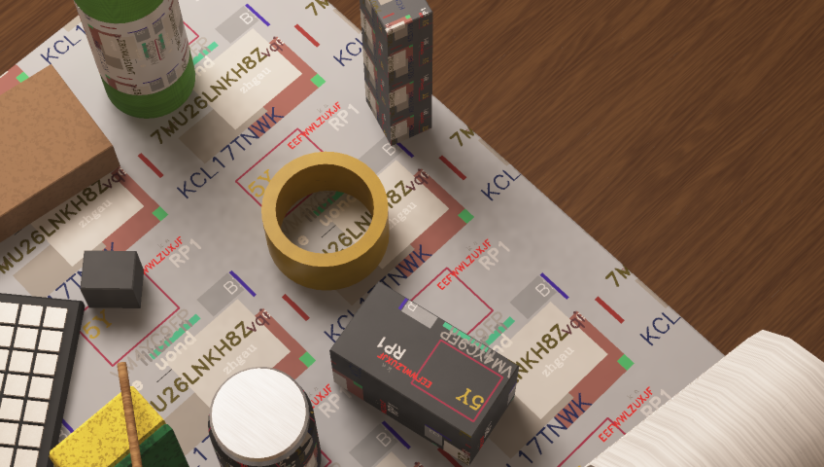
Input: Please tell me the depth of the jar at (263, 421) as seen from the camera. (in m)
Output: 1.17
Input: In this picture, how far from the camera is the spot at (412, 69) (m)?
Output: 1.28
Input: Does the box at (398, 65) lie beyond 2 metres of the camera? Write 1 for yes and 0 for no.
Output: 0
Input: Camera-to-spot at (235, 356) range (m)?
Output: 1.31
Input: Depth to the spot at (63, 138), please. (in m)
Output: 1.34
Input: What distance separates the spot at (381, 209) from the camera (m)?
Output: 1.31
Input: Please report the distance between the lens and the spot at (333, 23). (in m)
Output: 1.43
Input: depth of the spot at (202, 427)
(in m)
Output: 1.29
